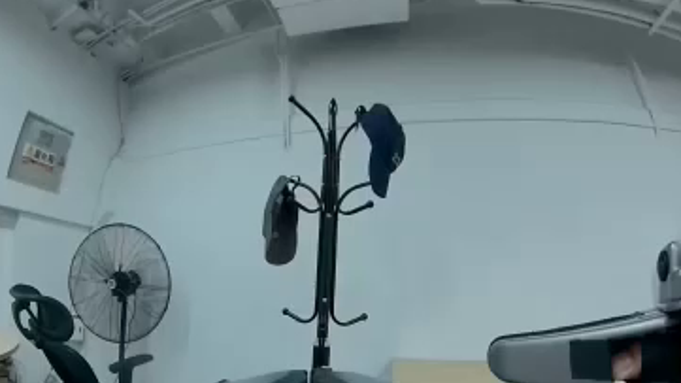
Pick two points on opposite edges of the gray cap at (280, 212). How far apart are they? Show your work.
Real size ≈ 30.6 cm
Opposite edges: (278, 265), (283, 176)
Size in the image = √((283 - 278)² + (265 - 176)²) = 89 px
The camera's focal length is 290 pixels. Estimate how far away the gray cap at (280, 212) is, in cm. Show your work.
Depth = focal length · real size / size in the image = 290 · 30.6 / 89 = 99.7 cm
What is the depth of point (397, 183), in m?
1.71
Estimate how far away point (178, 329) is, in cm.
188.9
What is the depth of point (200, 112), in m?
2.21
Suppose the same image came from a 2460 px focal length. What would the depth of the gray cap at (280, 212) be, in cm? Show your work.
Depth = focal length · real size / size in the image = 2460 · 30.6 / 89 = 845.8 cm
